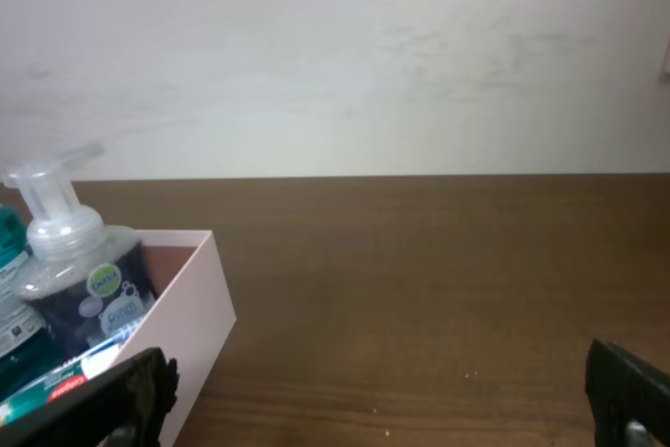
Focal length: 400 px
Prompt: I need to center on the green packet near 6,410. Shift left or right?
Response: Left

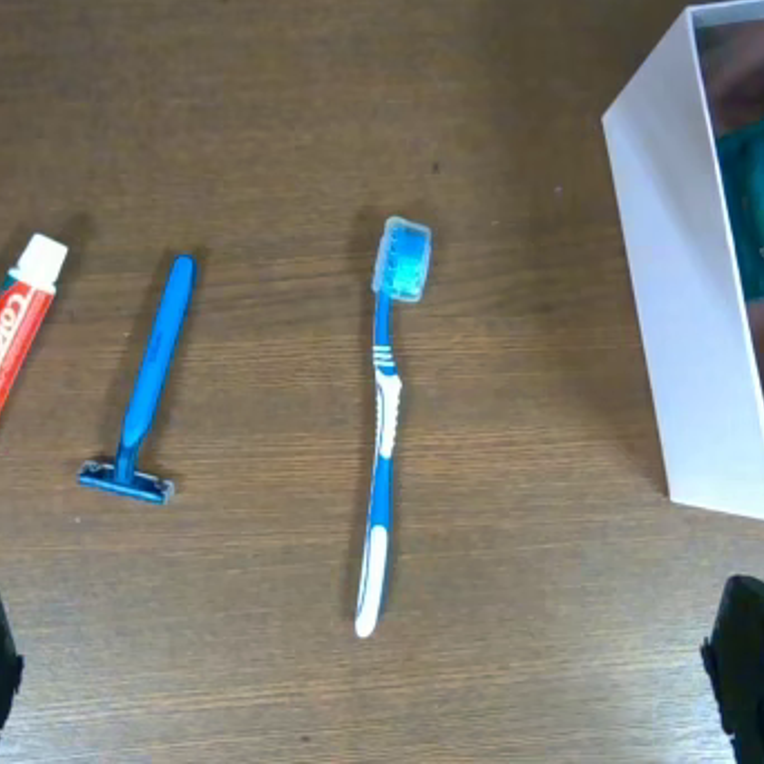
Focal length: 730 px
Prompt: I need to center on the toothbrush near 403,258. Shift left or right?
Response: Right

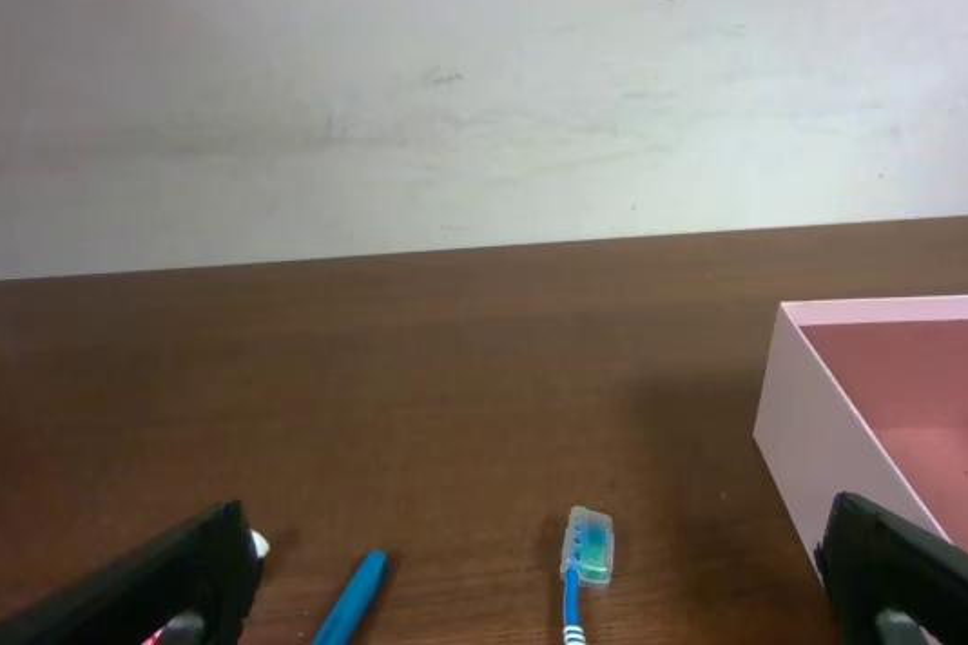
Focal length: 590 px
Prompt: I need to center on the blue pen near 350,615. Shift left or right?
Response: Left

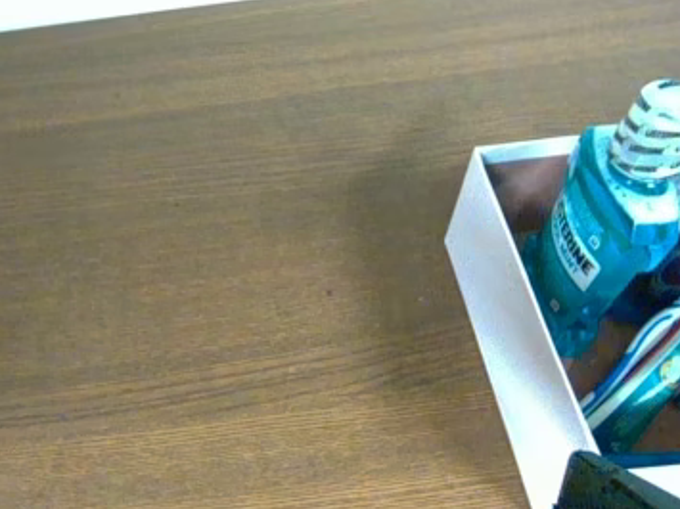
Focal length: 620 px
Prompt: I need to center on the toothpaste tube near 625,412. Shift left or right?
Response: Right

